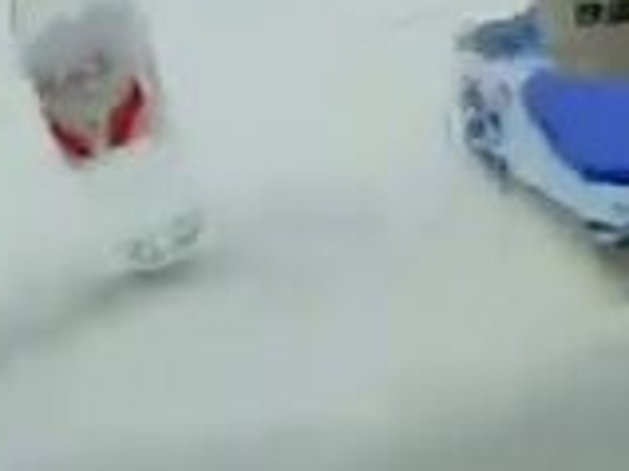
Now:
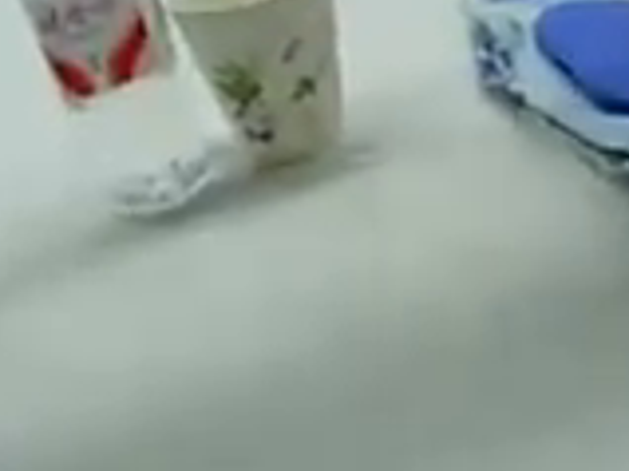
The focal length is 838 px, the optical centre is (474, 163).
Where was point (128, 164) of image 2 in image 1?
[125, 223]
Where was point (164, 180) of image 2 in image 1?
[160, 239]
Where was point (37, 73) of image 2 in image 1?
[37, 133]
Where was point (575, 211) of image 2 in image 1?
[559, 278]
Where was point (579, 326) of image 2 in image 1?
[555, 394]
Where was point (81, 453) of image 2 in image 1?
out of view
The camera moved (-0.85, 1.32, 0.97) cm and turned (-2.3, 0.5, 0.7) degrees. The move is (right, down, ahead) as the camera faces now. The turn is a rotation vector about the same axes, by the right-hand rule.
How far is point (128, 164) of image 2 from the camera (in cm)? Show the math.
Same point in image 1: (125, 223)
Lens distortion: too large to triangulate
Estimated depth ≈ 33.6 cm
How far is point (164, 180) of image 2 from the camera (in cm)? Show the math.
Same point in image 1: (160, 239)
Lens distortion: too large to triangulate
Estimated depth ≈ 34.6 cm
